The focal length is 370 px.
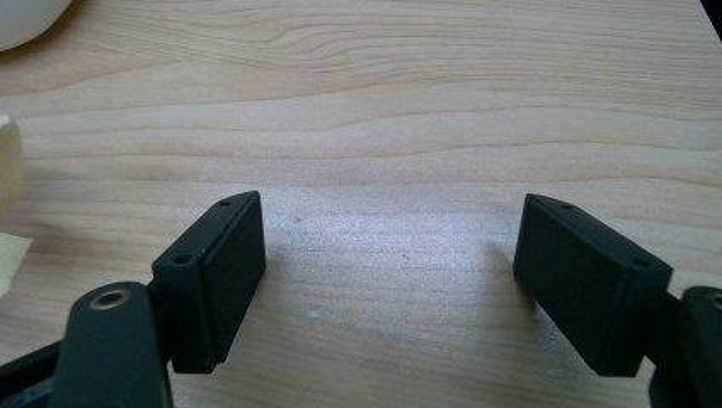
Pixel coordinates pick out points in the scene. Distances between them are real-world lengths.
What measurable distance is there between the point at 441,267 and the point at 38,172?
12.9 centimetres

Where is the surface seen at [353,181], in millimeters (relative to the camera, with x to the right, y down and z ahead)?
(-2, -7, 115)

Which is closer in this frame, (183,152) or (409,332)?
(409,332)

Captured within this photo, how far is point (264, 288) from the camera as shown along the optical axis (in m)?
0.099

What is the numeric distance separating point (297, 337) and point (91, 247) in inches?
2.59

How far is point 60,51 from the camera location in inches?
5.66

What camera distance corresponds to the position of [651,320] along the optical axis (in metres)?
0.060

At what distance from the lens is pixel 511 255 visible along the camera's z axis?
4.06 inches

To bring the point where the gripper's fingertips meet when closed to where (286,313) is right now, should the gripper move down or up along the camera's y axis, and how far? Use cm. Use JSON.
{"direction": "down", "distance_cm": 2.2}

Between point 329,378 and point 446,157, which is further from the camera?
point 446,157

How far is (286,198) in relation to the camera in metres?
0.113

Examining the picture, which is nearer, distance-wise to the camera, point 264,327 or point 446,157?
point 264,327

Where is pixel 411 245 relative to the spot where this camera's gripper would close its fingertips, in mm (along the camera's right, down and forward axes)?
(6, 5, -8)

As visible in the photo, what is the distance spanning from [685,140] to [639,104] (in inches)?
0.73

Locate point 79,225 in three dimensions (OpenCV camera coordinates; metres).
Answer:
(-0.083, 0.006, 0.108)

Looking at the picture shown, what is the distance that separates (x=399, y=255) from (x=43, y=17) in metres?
0.160

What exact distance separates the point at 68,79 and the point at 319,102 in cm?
9.5

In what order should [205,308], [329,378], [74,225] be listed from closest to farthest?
1. [205,308]
2. [329,378]
3. [74,225]

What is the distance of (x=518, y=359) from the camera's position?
9.0 centimetres

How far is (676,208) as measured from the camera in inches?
4.34

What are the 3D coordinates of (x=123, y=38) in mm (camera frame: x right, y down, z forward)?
(-96, -67, 148)

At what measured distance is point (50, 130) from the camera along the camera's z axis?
0.411ft

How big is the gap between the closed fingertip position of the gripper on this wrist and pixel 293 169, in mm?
35

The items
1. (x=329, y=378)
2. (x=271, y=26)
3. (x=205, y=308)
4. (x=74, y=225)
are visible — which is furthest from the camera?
(x=271, y=26)

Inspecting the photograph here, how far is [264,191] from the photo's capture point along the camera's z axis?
0.114 metres

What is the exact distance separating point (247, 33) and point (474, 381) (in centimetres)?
14.7

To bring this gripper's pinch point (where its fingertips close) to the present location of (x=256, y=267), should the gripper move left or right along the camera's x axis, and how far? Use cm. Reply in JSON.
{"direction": "left", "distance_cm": 3.3}
